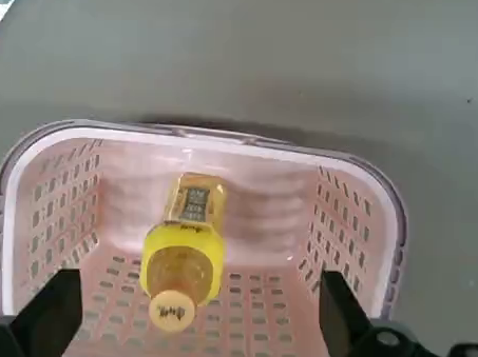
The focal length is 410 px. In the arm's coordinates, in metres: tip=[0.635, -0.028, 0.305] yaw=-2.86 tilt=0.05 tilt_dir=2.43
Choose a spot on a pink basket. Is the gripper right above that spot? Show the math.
Pink basket: pixel (23, 202)
Going straight down, the gripper lands at: (214, 144)
Offset right in the image ≈ -0.138 m
Offset up in the image ≈ -0.015 m
Image right, in the arm's axes = (cos(yaw), sin(yaw)) = (cos(-2.86), sin(-2.86)) = (-0.961, -0.278)
Image up, in the arm's axes = (-sin(yaw), cos(yaw)) = (0.278, -0.961)
Move = offset right × image right + offset up × image up = -0.138 × (-0.961, -0.278) + (-0.015) × (0.278, -0.961) = (0.128, 0.053) m
New position = tip + move = (0.635, -0.028) + (0.128, 0.053) = (0.763, 0.025) m
Length of the move = √(0.128² + 0.053²) = 0.139 m
Lined up (within 0.02 m)? 0.139 ≥ 0.02, so no
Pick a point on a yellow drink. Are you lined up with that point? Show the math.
Yellow drink: pixel (183, 244)
Going straight down, the gripper lands at: (214, 144)
Offset right in the image ≈ -0.020 m
Offset up in the image ≈ -0.043 m
Image right, in the arm's axes = (cos(yaw), sin(yaw)) = (cos(-2.86), sin(-2.86)) = (-0.961, -0.278)
Image up, in the arm's axes = (-sin(yaw), cos(yaw)) = (0.278, -0.961)
Move = offset right × image right + offset up × image up = -0.020 × (-0.961, -0.278) + (-0.043) × (0.278, -0.961) = (0.007, 0.047) m
New position = tip + move = (0.635, -0.028) + (0.007, 0.047) = (0.642, 0.019) m
Length of the move = √(0.007² + 0.047²) = 0.048 m
Lined up (within 0.02 m)? 0.048 ≥ 0.02, so no
